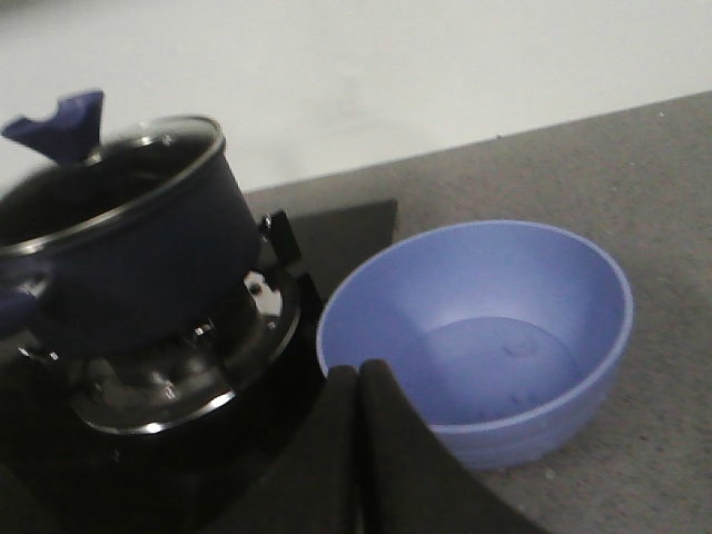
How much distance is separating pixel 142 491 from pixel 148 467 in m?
0.02

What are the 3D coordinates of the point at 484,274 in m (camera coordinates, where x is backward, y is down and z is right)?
(-0.329, 0.011, 0.075)

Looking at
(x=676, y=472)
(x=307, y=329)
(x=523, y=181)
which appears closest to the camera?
(x=676, y=472)

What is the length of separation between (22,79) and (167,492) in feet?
1.59

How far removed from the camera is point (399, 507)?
0.214ft

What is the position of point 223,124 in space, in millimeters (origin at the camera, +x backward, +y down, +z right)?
(-599, -144, -151)

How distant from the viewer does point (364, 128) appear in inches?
23.43

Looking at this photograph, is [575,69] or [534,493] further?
[575,69]

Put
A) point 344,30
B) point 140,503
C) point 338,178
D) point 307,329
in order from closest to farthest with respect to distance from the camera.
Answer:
1. point 140,503
2. point 307,329
3. point 344,30
4. point 338,178

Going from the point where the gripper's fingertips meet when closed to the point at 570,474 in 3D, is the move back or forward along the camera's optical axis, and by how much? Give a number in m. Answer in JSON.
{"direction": "forward", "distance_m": 0.142}

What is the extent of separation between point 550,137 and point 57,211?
43.5cm

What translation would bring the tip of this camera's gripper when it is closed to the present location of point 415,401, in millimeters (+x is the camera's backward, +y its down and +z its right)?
(-191, 51, 31)

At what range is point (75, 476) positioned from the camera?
0.34 metres

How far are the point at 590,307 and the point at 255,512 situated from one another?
0.841ft

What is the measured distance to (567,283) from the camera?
300 millimetres

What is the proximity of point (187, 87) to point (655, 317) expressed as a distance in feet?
1.59

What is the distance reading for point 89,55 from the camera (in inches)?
22.10

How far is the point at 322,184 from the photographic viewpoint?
0.61m

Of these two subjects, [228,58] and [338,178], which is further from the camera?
[338,178]

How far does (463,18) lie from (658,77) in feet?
0.68

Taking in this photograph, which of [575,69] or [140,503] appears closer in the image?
[140,503]

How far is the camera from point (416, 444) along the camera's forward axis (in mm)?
81

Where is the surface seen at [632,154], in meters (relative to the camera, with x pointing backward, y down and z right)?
(-0.473, -0.087, 0.234)

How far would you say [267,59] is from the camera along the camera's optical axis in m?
0.56

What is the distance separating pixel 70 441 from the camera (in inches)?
14.62

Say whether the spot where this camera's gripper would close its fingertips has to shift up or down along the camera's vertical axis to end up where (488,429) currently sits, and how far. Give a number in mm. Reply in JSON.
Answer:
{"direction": "down", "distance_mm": 34}

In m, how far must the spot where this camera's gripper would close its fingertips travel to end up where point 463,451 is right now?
0.12
